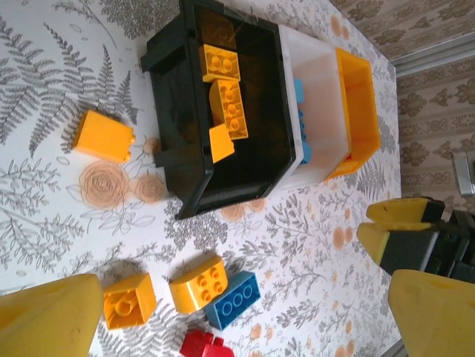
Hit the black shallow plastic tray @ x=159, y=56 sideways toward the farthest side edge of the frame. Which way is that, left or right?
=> right
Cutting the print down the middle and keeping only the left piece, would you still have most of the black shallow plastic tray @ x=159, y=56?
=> yes
